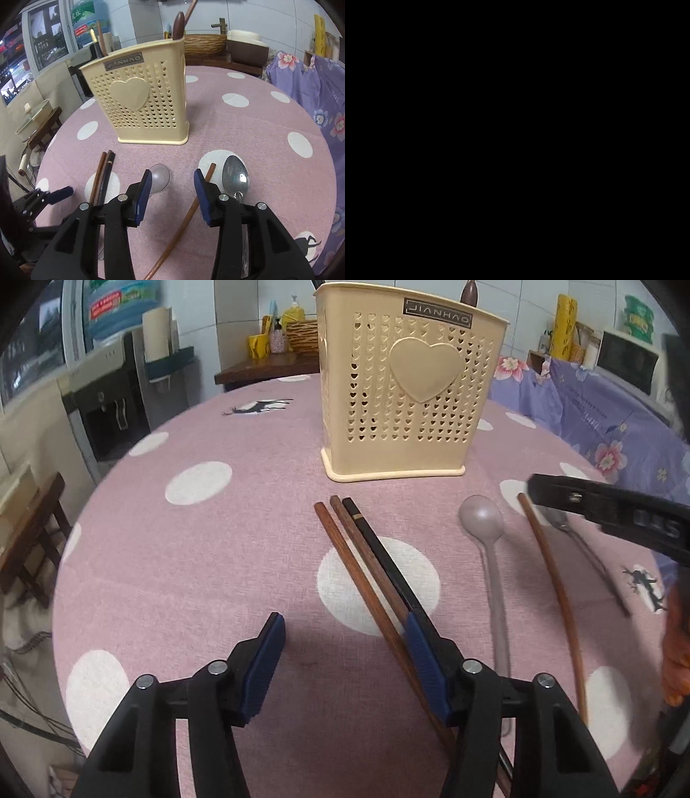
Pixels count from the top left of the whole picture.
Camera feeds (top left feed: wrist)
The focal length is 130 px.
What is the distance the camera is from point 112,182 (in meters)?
0.180

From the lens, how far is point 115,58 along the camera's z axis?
4.74 inches

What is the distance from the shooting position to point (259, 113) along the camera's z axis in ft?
0.813

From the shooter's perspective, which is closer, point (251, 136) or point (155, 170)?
point (155, 170)

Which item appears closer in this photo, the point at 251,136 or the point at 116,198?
the point at 116,198

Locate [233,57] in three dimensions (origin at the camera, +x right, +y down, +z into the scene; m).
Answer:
(0.318, -0.429, 0.546)

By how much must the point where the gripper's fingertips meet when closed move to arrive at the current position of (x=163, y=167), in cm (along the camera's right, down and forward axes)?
(-1.5, 0.3, 5.5)

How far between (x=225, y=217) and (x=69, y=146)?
351mm

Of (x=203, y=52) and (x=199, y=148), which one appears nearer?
(x=199, y=148)

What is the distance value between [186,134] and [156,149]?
0.055 m

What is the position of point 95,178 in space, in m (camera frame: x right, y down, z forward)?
(-0.126, 0.063, 0.181)

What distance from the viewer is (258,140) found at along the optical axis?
19.7 centimetres

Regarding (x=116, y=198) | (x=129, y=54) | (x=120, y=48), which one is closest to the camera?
(x=116, y=198)

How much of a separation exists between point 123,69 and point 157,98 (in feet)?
0.183

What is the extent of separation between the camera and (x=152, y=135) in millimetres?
214

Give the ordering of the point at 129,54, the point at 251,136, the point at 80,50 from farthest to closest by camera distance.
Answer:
1. the point at 80,50
2. the point at 251,136
3. the point at 129,54

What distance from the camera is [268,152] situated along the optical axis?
176 mm

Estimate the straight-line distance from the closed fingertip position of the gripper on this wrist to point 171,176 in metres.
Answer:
0.051

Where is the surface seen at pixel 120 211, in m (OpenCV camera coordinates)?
(-0.030, 0.042, 0.065)

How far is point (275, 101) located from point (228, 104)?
15.9 centimetres

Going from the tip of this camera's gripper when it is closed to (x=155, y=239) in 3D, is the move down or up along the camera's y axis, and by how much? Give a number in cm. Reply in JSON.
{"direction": "down", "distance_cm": 7.8}

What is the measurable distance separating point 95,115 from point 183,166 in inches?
12.02

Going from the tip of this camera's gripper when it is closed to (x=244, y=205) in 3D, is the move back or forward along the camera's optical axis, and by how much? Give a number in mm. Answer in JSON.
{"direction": "back", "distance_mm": 58}

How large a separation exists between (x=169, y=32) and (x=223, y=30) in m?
0.457

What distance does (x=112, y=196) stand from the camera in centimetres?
16.3

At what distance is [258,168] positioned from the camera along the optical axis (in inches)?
6.39

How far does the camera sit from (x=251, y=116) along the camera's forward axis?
0.798 ft
